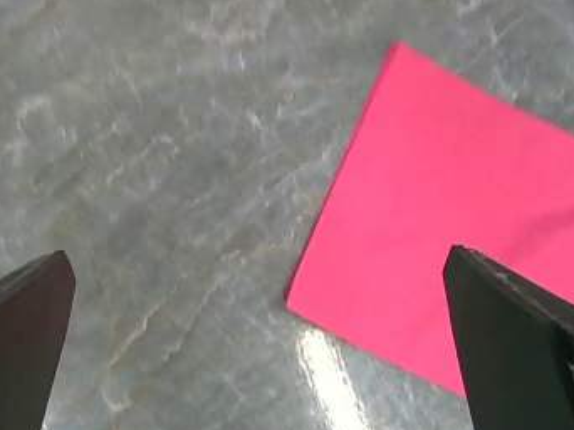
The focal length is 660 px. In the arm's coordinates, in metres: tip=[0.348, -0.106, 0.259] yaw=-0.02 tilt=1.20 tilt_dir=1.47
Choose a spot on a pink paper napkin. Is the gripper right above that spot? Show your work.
Pink paper napkin: at (447, 167)
Where the gripper would land: (179, 345)
Offset right in the picture: about 0.175 m
Offset up in the picture: about 0.118 m
Picture right, in the arm's axes = (cos(yaw), sin(yaw)) = (cos(-0.02), sin(-0.02)) = (1.000, -0.020)
Picture up, in the arm's axes = (-sin(yaw), cos(yaw)) = (0.020, 1.000)
Move = offset right * picture right + offset up * picture up = 0.175 * (1.000, -0.020) + 0.118 * (0.020, 1.000) = (0.177, 0.114) m
New position = tip + move = (0.348, -0.106) + (0.177, 0.114) = (0.525, 0.008) m
Length of the move = sqrt(0.177^2 + 0.114^2) = 0.211 m
Lined up (within 0.02 m)? 0.211 >= 0.02, so no
